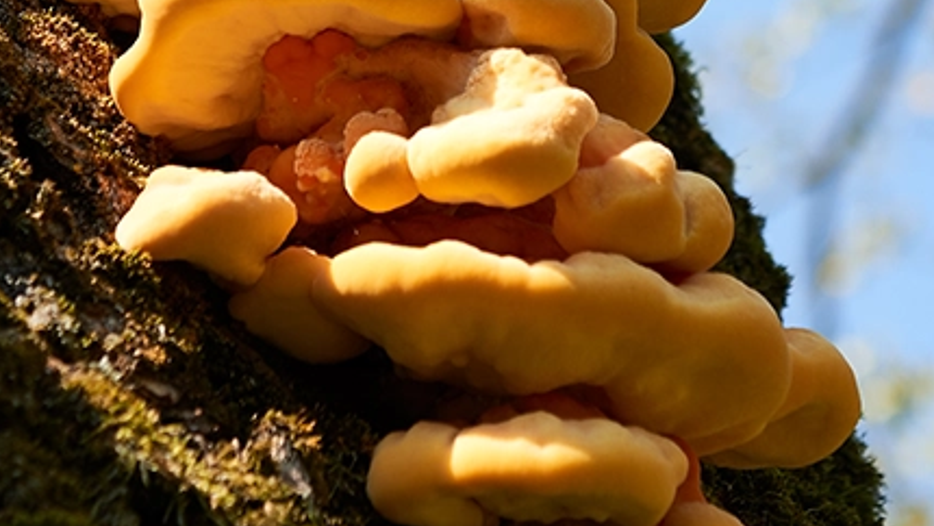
Seen from the camera, the mushroom cap near x=568, y=333 lies at a depth of 862 millimeters.
Point x=105, y=7 is at a depth of 975 millimeters.
Measured from the camera, point x=413, y=474 is 874 millimeters away.
The mushroom cap near x=568, y=333 and point x=413, y=474 sit about 56 millimeters from each other.
